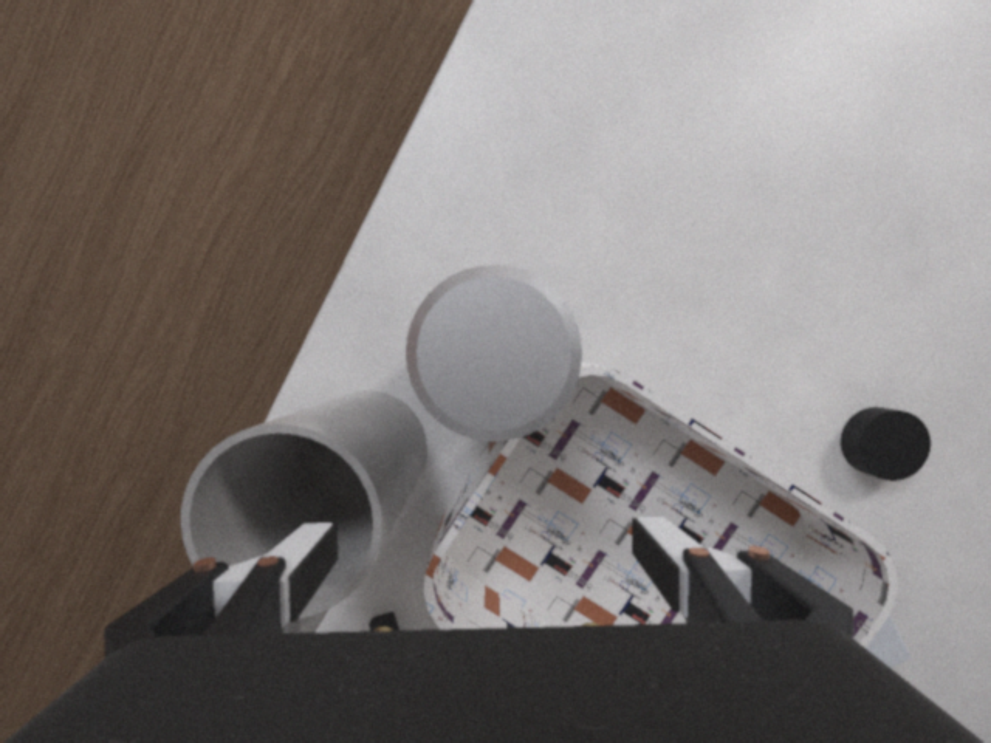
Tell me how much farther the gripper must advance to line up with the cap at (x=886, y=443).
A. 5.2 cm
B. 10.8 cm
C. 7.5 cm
B.
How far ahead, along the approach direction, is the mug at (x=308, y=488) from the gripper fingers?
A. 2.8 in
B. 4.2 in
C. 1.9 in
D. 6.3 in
B.
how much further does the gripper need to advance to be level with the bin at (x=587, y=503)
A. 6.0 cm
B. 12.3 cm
B.
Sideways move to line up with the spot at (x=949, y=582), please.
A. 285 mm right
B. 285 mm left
A.
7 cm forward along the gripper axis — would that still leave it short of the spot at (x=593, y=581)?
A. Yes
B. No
A.
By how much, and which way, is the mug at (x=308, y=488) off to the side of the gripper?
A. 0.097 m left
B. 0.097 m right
A.
